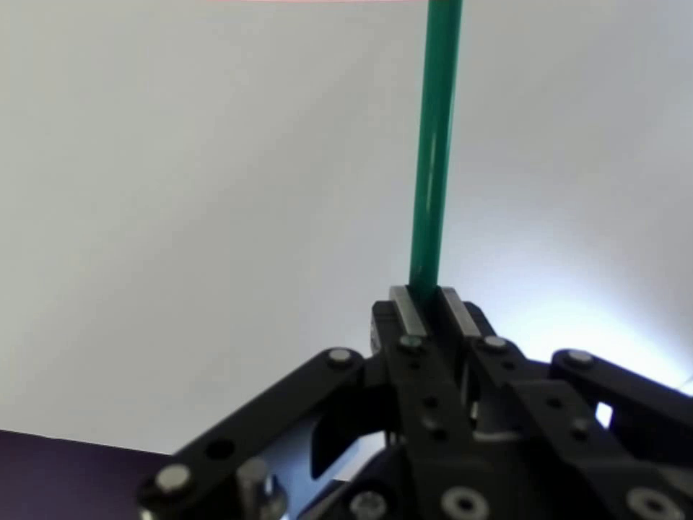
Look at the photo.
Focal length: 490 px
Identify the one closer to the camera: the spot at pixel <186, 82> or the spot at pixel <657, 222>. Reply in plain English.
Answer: Looks like the spot at pixel <186, 82>.
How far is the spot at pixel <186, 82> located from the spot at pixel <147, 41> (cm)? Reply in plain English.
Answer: Looks like 2.5 centimetres.
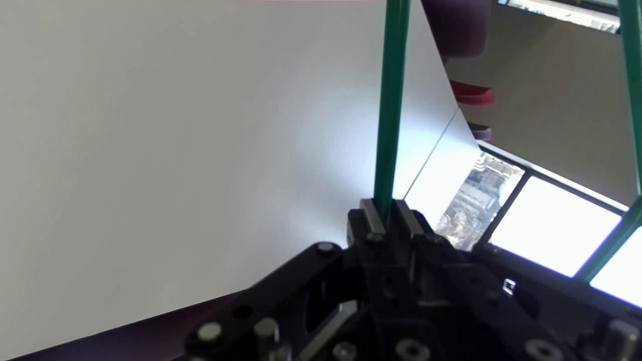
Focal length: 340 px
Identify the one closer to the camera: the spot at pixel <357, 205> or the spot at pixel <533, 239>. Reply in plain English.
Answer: Looks like the spot at pixel <357, 205>.
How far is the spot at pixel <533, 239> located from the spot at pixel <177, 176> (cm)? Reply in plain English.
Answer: Looks like 349.0 centimetres.
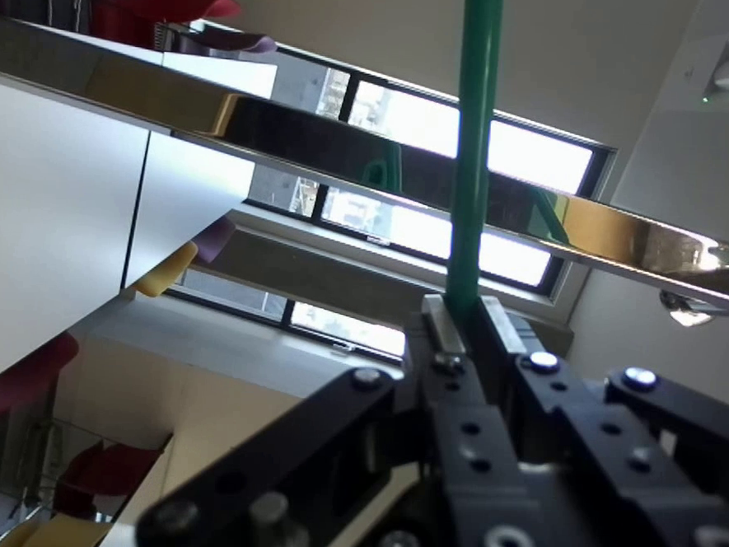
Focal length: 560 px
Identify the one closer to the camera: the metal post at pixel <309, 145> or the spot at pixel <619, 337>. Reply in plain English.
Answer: Looks like the metal post at pixel <309, 145>.
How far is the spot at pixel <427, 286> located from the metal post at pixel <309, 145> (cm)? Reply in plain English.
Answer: Looks like 348.2 centimetres.
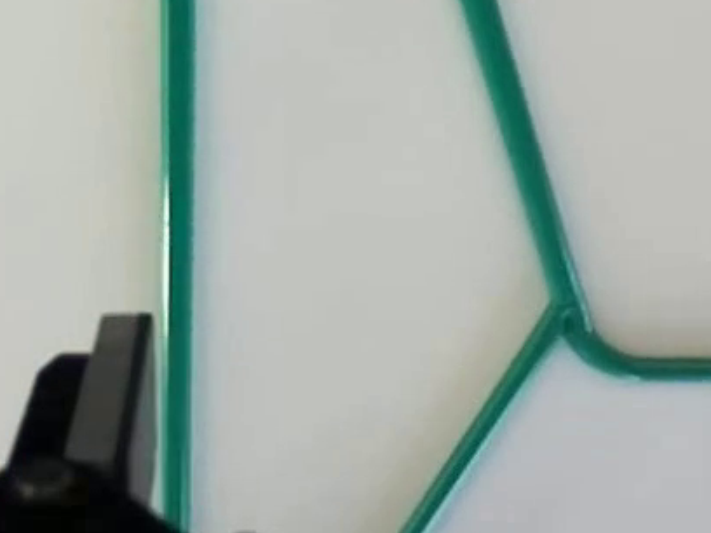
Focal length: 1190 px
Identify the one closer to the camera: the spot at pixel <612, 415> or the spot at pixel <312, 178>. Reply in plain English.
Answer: Looks like the spot at pixel <312, 178>.
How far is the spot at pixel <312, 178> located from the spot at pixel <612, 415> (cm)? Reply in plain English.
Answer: Looks like 13.0 centimetres.
